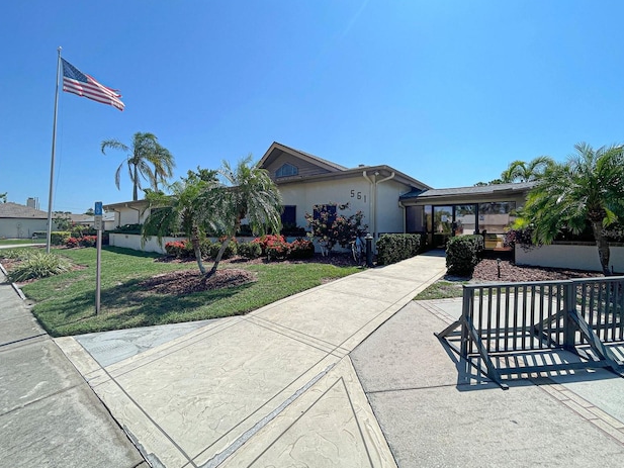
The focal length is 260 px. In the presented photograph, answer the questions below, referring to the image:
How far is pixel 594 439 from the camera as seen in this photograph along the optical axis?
2106 millimetres

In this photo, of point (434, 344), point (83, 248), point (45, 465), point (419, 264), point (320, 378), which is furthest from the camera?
point (83, 248)

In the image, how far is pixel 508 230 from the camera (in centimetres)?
1016

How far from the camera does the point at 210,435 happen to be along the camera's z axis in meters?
2.28

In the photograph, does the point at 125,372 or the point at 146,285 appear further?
the point at 146,285

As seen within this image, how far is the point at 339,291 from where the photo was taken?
6.58 meters

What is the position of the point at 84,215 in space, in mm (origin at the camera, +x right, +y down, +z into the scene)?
(-52689, -4218, 60208)

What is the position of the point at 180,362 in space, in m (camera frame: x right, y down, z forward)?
(-1.76, 1.73, 3.48)

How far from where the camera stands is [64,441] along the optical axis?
228 cm

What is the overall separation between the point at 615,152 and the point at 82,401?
11.7 m

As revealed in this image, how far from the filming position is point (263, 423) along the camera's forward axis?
7.87 feet

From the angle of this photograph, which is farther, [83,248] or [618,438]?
[83,248]

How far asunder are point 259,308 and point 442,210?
12.0 meters

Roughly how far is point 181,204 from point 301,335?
584cm

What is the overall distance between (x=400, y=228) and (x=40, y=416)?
14.4 m

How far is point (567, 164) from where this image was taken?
7424 millimetres

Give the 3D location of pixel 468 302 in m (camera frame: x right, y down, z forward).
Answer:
(2.13, 0.93, 3.46)

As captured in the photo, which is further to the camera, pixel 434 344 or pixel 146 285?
pixel 146 285

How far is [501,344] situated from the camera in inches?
156

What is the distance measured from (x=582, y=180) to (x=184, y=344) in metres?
10.2

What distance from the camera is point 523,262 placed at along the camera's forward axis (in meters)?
9.39

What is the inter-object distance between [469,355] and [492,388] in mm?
646

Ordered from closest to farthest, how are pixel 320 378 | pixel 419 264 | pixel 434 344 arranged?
pixel 320 378
pixel 434 344
pixel 419 264
